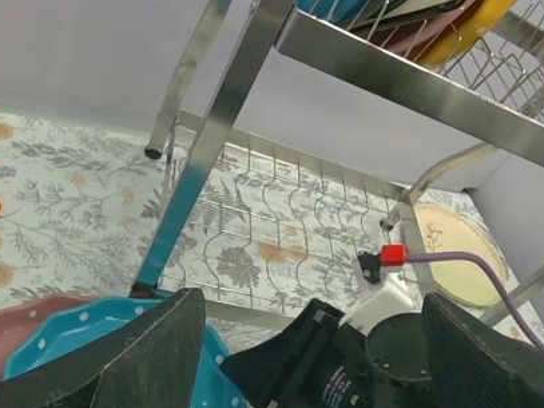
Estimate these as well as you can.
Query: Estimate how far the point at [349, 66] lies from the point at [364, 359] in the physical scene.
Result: 8.2 in
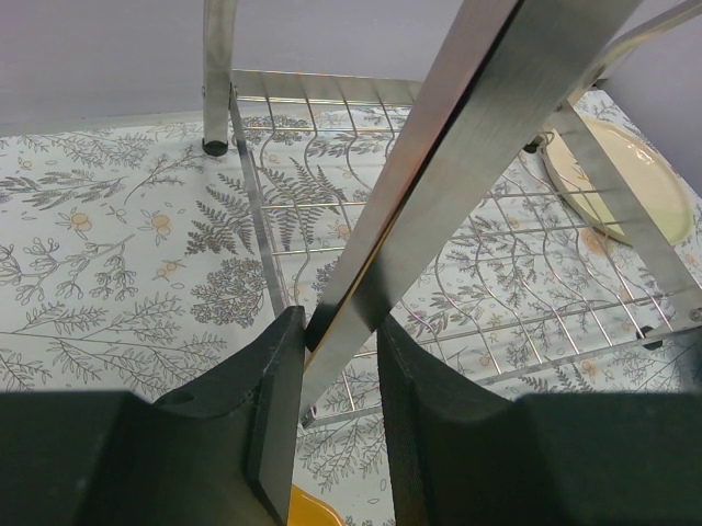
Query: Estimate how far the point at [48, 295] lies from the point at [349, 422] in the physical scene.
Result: 8.9 in
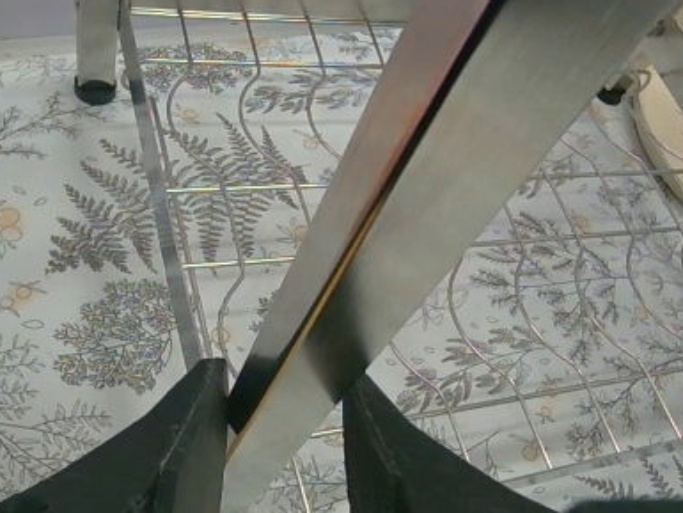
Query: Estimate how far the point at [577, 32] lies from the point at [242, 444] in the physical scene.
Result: 4.1 in
